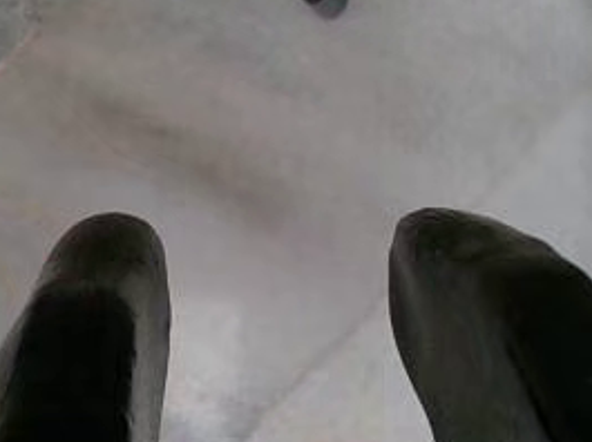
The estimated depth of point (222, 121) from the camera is 683 millimetres.
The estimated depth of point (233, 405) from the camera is 659 millimetres.
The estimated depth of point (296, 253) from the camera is 682 millimetres.
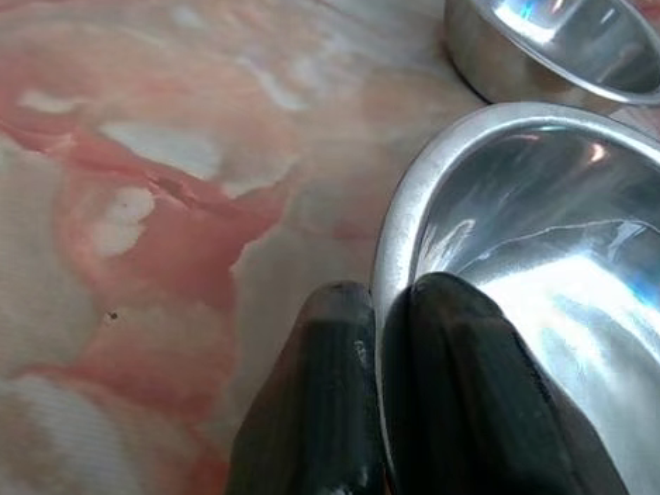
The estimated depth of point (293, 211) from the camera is 177 millimetres.
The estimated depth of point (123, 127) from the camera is 172 millimetres.
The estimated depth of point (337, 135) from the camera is 205 millimetres.
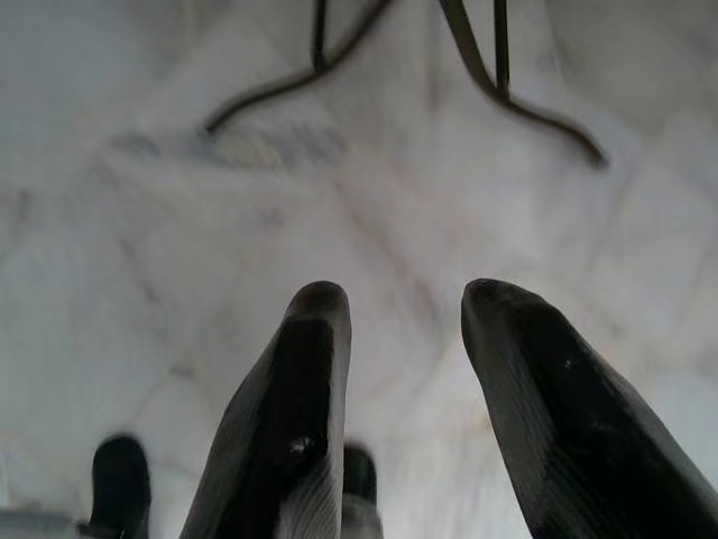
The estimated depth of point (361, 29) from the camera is 526 millimetres.
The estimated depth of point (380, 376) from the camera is 645 millimetres.
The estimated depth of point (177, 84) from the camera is 825 millimetres.
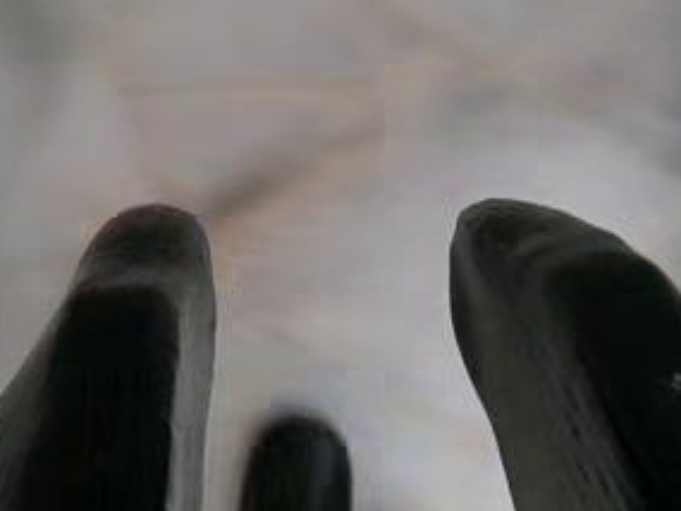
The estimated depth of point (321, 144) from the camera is 684 millimetres.
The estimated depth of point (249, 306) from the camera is 660 millimetres.
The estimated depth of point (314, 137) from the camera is 684 millimetres.
